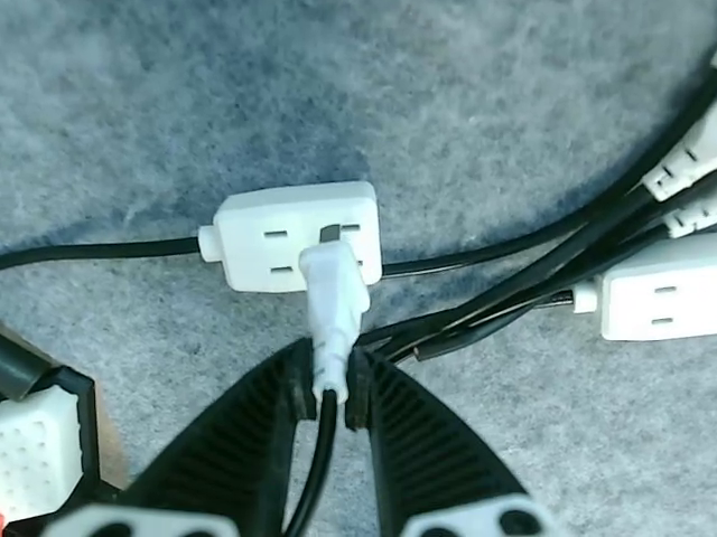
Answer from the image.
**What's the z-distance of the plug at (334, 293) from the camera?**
about 13.0 cm

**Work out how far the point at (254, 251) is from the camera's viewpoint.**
about 15.9 cm

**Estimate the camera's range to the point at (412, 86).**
about 15.5 cm

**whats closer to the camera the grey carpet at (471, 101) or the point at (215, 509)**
the point at (215, 509)

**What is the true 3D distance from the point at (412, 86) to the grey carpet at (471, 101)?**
about 1.9 cm

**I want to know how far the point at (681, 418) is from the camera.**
about 21.4 cm

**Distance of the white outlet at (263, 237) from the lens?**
about 15.7 cm

